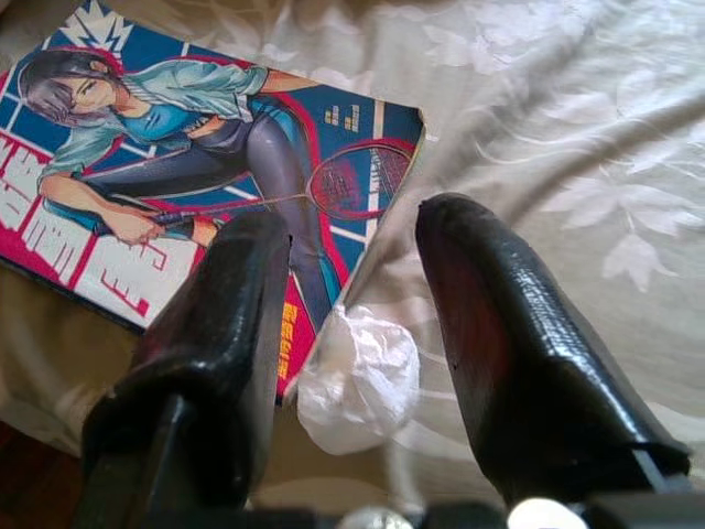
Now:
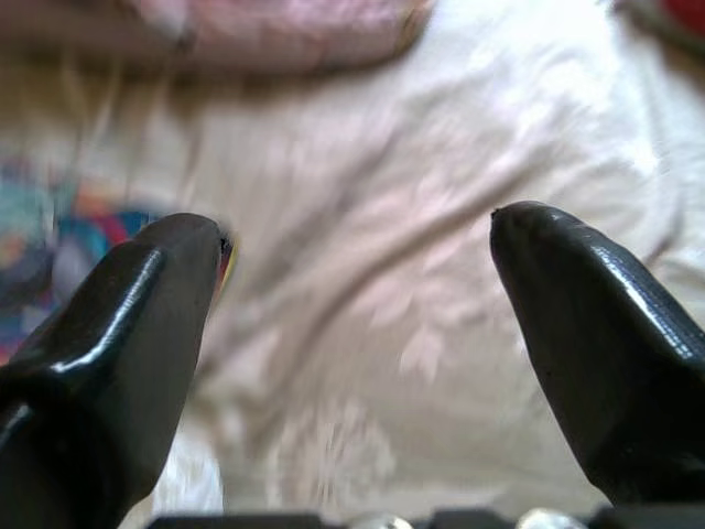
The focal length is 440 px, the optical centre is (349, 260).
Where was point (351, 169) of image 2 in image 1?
[541, 60]
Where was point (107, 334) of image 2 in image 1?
on the gripper
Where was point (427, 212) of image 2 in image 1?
[634, 109]
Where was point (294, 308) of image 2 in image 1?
[482, 199]
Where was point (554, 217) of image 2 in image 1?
on the gripper
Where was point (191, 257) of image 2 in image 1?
on the gripper
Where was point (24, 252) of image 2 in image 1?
[223, 124]
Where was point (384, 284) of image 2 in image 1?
[583, 184]
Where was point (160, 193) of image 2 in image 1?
[340, 79]
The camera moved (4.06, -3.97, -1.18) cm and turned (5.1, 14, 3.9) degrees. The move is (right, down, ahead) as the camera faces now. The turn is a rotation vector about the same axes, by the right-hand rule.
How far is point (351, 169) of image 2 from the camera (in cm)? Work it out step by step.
In image 1: (541, 60)
Lens distortion: small
With the camera's turn undone = (541, 60) rotated by (-5.1, -14, -3.9) degrees = (408, 109)
Parallax in y = 109 - 169 = -60 px
Pixels from centre = 109 - 260 = -151 px
Depth = (focal length × move down - pixels from centre × move ahead) / parallax = (440 × (-3.97) - (-151) × (-1.18)) / (-60) = (-1746.8 - 178.18) / (-60) = -1924.98 / (-60) = 32.1 cm
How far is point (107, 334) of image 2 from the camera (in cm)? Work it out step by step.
In image 1: it moves with the camera, so can't triangulate
Depth by eye ≈ 5.8 cm
